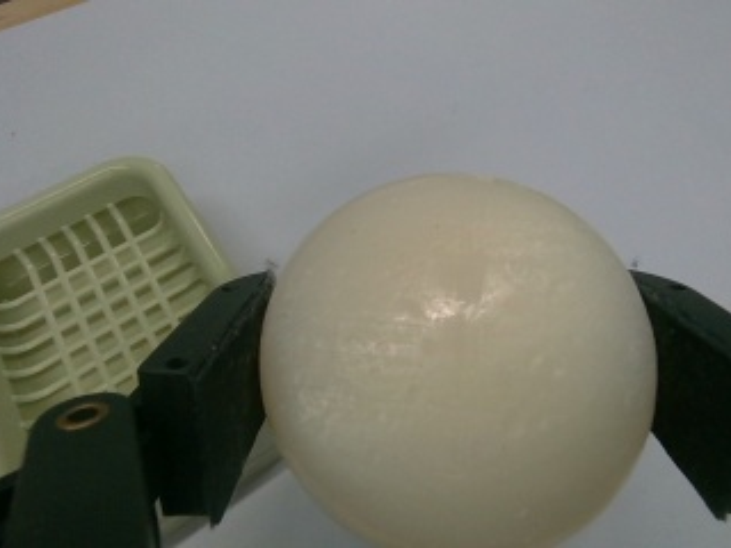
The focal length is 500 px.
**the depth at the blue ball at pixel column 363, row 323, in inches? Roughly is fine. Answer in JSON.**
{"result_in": null}

